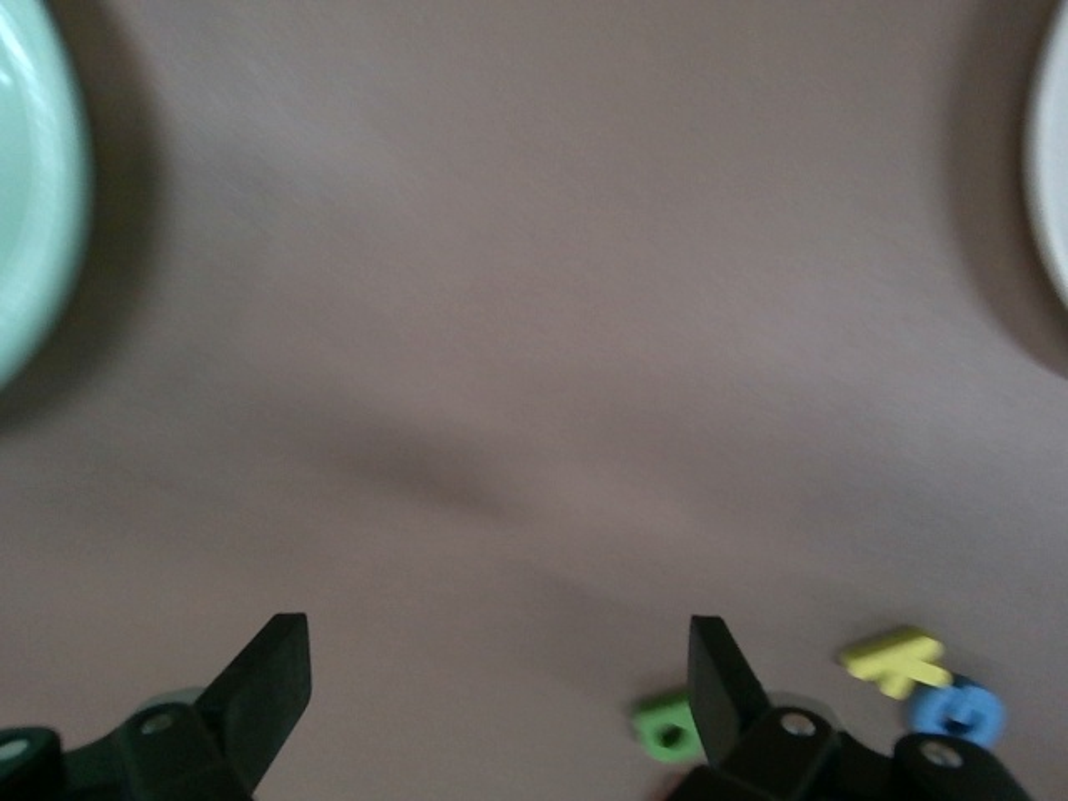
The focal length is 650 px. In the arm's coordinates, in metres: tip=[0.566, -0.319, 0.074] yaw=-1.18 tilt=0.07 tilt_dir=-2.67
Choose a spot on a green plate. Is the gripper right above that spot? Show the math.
Green plate: pixel (42, 124)
Spot straight below the gripper: (510, 537)
Error right in the picture ≈ -0.139 m
Error up in the picture ≈ 0.145 m
Picture right, in the arm's axes = (cos(yaw), sin(yaw)) = (cos(-1.18), sin(-1.18)) = (0.381, -0.925)
Picture up, in the arm's axes = (-sin(yaw), cos(yaw)) = (0.925, 0.381)
Move = error right * picture right + error up * picture up = -0.139 * (0.381, -0.925) + 0.145 * (0.925, 0.381) = (0.081, 0.184) m
Target = tip + move = (0.566, -0.319) + (0.081, 0.184) = (0.647, -0.135) m
Distance to move = sqrt(0.081^2 + 0.184^2) = 0.201 m
Lined up (within 0.02 m)? 0.201 >= 0.02, so no
